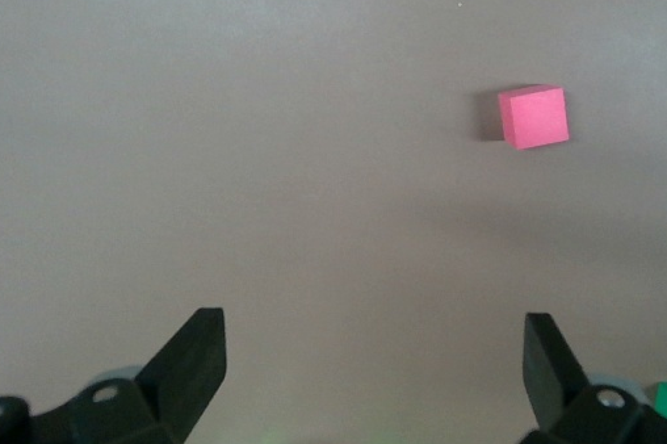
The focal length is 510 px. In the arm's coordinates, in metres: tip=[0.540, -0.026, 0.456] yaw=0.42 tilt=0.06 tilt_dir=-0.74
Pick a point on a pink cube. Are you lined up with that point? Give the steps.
Pink cube: at (532, 111)
Where the gripper would land: (389, 145)
Error right in the picture ≈ 0.158 m
Error up in the picture ≈ 0.043 m
Picture right, in the arm's axes = (cos(yaw), sin(yaw)) = (cos(0.42), sin(0.42)) = (0.913, 0.408)
Picture up, in the arm's axes = (-sin(yaw), cos(yaw)) = (-0.408, 0.913)
Move = error right × picture right + error up × picture up = 0.158 × (0.913, 0.408) + 0.043 × (-0.408, 0.913) = (0.127, 0.104) m
New position = tip + move = (0.540, -0.026) + (0.127, 0.104) = (0.667, 0.078) m
Distance to move = √(0.127² + 0.104²) = 0.164 m
Lined up (within 0.02 m)? 0.164 ≥ 0.02, so no
